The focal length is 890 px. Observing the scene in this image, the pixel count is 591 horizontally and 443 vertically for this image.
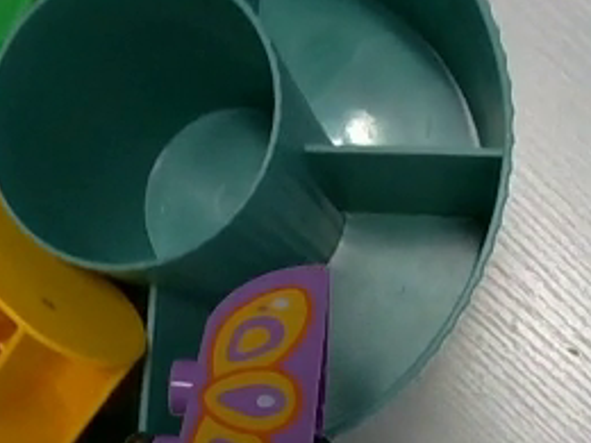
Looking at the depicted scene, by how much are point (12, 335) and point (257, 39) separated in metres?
0.079

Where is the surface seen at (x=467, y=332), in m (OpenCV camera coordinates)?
(0.053, 0.035, 0.274)

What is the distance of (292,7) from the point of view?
0.270m

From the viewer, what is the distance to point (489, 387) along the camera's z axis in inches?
10.62

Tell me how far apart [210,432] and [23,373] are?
0.070 m

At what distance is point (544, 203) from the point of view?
0.277m

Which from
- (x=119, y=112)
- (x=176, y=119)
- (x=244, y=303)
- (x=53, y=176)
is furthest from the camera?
(x=176, y=119)

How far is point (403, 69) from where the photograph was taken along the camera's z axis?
26.6 cm

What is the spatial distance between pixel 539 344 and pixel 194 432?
0.551ft

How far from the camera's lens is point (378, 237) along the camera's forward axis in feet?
0.829

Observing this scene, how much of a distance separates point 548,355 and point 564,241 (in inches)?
1.37

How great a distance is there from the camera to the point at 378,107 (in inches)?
10.49

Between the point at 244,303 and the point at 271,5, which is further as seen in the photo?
the point at 271,5

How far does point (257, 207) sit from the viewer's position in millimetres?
175

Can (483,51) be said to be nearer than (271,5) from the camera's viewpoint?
Yes

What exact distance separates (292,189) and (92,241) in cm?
5.1

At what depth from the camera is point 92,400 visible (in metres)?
0.180

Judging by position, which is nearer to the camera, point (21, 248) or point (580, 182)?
point (21, 248)

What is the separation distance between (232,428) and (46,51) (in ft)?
0.338

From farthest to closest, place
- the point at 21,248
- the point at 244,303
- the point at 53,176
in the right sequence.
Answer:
the point at 53,176, the point at 21,248, the point at 244,303

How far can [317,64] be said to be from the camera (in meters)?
0.271

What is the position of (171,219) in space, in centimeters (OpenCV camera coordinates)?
(-3.7, 0.0, 26.9)

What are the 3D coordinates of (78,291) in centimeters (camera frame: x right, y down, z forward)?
(-4.6, 1.5, 18.8)
